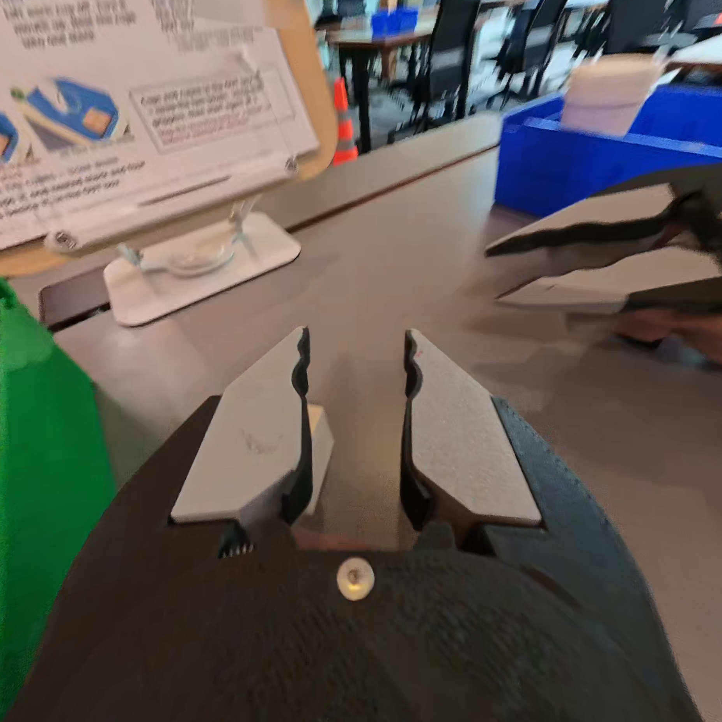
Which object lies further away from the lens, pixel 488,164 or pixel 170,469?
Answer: Pixel 488,164.
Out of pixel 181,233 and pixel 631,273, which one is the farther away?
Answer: Pixel 181,233.
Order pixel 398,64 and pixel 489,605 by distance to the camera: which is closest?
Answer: Pixel 489,605.
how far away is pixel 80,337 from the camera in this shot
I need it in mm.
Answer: 329 millimetres.
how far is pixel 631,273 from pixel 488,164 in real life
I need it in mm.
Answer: 487 millimetres.
